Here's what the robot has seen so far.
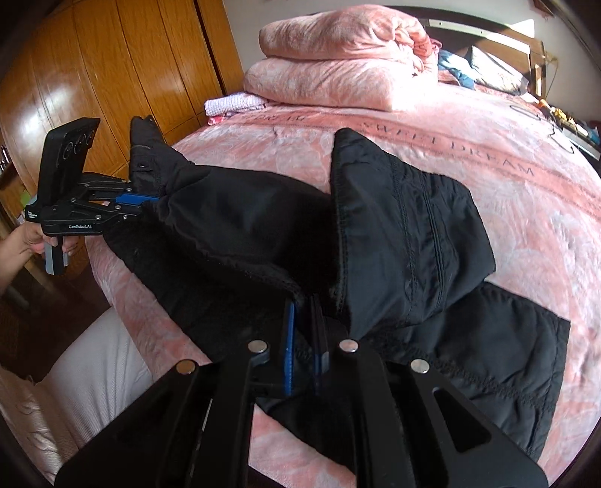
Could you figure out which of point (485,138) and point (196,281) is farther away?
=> That would be point (485,138).
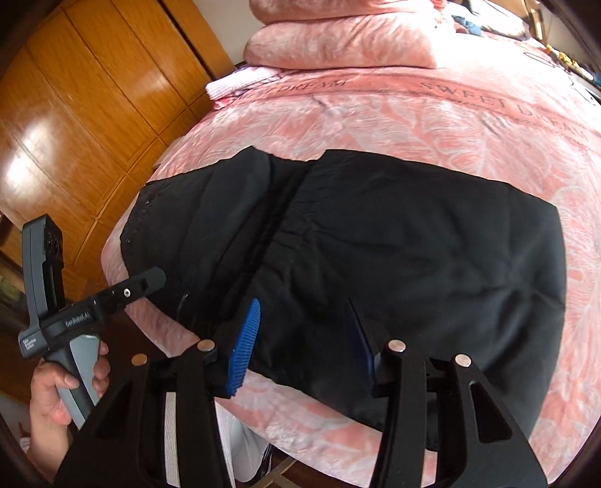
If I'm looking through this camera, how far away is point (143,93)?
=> It's about 1135 millimeters away.
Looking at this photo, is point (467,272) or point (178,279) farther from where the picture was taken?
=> The more distant is point (178,279).
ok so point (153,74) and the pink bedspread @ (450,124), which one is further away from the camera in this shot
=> Point (153,74) lies farther out.
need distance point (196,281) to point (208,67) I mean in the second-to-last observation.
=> I'd say 2323 millimeters.
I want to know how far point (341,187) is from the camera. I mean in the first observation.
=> 155 millimeters from the camera.
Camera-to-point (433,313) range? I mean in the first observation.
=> Approximately 150 millimeters.
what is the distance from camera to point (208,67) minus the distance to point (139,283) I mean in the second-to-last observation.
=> The gap is 1298 millimeters.
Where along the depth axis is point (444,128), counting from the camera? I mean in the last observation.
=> Maybe 251 millimeters.
